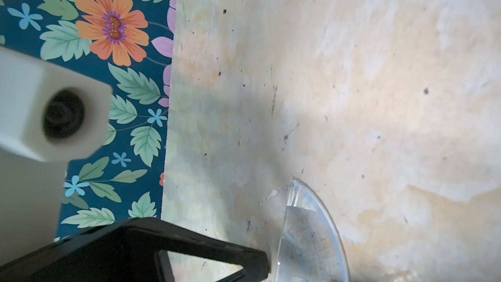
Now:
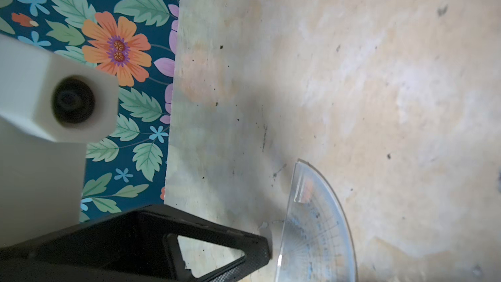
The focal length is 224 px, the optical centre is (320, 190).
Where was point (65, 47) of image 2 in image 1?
[58, 22]
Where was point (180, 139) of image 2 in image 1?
[179, 123]
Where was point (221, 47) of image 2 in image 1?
[224, 11]
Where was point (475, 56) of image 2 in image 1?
out of view
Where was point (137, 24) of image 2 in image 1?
[134, 0]
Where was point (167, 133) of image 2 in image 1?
[166, 117]
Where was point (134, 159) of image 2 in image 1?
[132, 143]
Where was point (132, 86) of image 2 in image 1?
[129, 66]
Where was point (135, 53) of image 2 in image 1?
[132, 31]
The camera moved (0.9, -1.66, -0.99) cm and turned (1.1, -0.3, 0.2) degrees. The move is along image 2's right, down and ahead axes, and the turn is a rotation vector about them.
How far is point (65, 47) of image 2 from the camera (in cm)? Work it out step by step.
Same point in image 1: (58, 22)
Lens distortion: small, but non-square pixels can throw off triangulation
Depth by eye ≈ 37.5 cm
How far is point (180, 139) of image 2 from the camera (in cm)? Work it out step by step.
Same point in image 1: (179, 123)
Lens distortion: small, but non-square pixels can throw off triangulation
Depth by eye ≈ 31.3 cm
